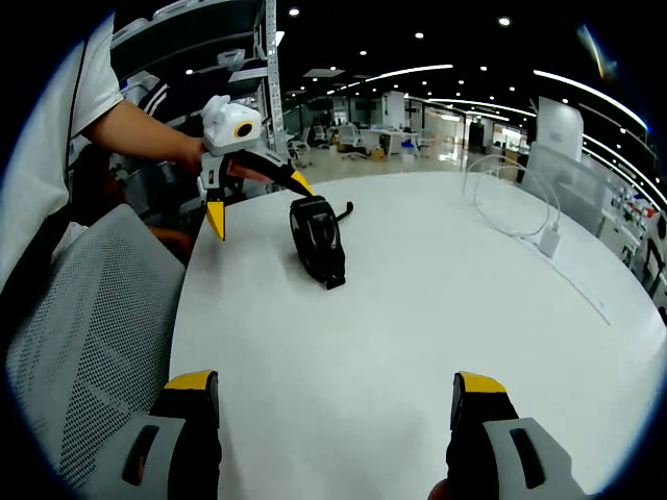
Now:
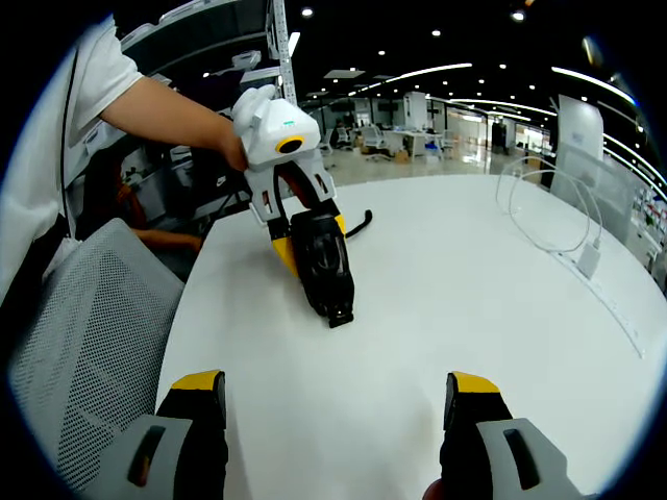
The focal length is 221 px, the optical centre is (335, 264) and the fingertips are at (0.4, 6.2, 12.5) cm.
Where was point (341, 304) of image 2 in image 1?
[335, 270]
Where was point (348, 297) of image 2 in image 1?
[340, 265]
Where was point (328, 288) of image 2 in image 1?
[323, 257]
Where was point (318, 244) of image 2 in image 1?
[318, 219]
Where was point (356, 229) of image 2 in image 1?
[340, 217]
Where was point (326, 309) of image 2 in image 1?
[324, 273]
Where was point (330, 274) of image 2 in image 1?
[326, 245]
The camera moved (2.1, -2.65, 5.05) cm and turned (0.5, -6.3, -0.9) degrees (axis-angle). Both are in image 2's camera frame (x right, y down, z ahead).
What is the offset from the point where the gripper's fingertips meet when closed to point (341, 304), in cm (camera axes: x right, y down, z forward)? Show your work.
Same point in image 1: (335, 270)
Lens distortion: small
With the camera's turn undone = (335, 270) rotated by (-0.5, 6.3, 0.9) degrees = (359, 272)
Shift in y = 272 − 304 = -32 px
Pixels from centre = 272 − 264 = 8 px
Depth = (focal length × move down − pixels from centre × move ahead) / shift = (221 × (-2.65) − 8 × 5.05) / (-32) = (-585.65 − 40.4) / (-32) = -626.05 / (-32) = 19.6 cm
Right of the camera = (x − centre x) × depth / focal length = (341 − 335) × 19.6 / 221 = 0.5 cm
Down from the camera = (y − centre y) × depth / focal length = (304 − 264) × 19.6 / 221 = 3.5 cm
From the fingertips = (right, down, depth) − fingertips = (0.5, 3.5, 19.6) − (0.4, 6.2, 12.5) = (0.1, -2.7, 7.1) cm
Would closing now pinch that exact spot? no
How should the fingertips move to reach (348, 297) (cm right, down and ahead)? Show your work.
Same point in image 1: (340, 265)
Lens distortion: small
With the camera's turn undone = (340, 265) rotated by (-0.5, 6.3, 0.9) degrees = (364, 267)
Shift in y = 267 − 297 = -30 px
Pixels from centre = 267 − 264 = 3 px
Depth = (focal length × move down − pixels from centre × move ahead) / shift = (221 × (-2.65) − 3 × 5.05) / (-30) = (-585.65 − 15.15) / (-30) = -600.8 / (-30) = 20.0 cm
Right of the camera = (x − centre x) × depth / focal length = (348 − 335) × 20.0 / 221 = 1.2 cm
Down from the camera = (y − centre y) × depth / focal length = (297 − 264) × 20.0 / 221 = 3.0 cm
From the fingertips = (right, down, depth) − fingertips = (1.2, 3.0, 20.0) − (0.4, 6.2, 12.5) = (0.8, -3.2, 7.5) cm
Would closing now pinch that exact spot? no
